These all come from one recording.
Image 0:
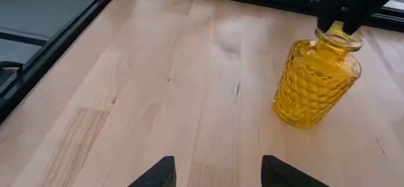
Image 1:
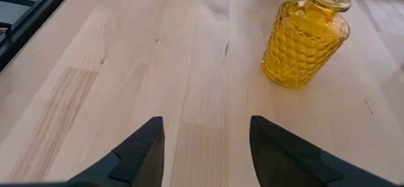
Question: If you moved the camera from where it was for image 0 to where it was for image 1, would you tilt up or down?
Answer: down

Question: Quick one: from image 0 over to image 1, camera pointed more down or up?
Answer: down

